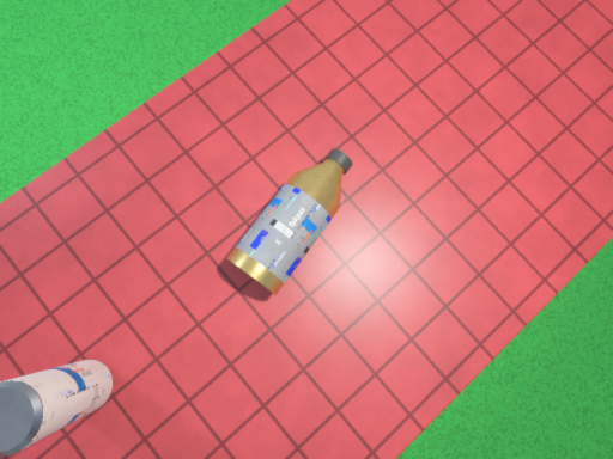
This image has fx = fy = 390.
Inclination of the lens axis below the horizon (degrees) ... 78
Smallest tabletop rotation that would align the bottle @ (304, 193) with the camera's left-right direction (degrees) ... 54
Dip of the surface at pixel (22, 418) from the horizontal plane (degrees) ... 0
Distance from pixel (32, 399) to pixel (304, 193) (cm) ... 29
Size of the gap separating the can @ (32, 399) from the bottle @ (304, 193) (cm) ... 17
